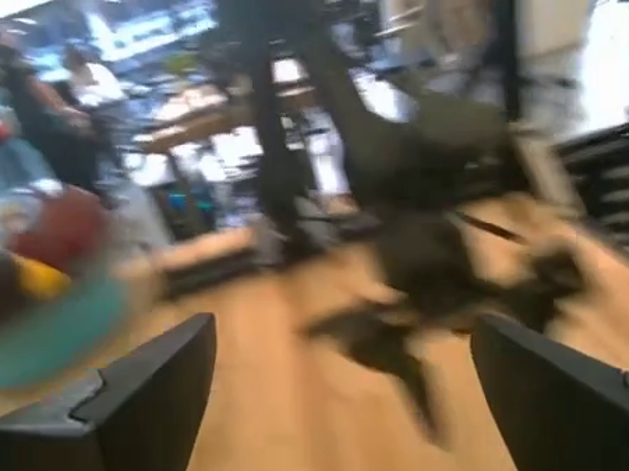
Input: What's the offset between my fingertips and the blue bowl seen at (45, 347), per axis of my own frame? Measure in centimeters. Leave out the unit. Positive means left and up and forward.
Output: 22.1, -13.5, 21.2
